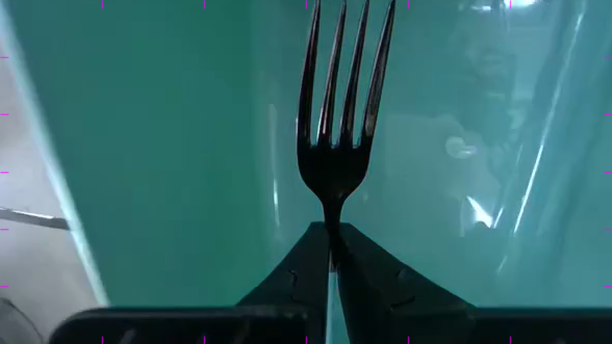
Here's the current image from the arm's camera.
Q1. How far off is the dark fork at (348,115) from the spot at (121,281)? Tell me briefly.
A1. 0.104 metres

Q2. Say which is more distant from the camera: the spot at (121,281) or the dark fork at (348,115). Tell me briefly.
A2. It would be the spot at (121,281).

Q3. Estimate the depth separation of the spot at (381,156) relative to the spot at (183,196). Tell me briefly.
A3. Roughly 0.045 metres farther from the camera.

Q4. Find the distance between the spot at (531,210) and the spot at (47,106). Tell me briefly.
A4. 0.216 metres or so.

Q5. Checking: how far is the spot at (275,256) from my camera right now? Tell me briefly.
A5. About 0.242 metres.

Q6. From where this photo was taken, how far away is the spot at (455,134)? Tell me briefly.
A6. It's 0.178 metres away.

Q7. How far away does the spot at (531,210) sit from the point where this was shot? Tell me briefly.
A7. About 0.181 metres.

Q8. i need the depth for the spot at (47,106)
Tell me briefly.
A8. 0.093 metres or so.

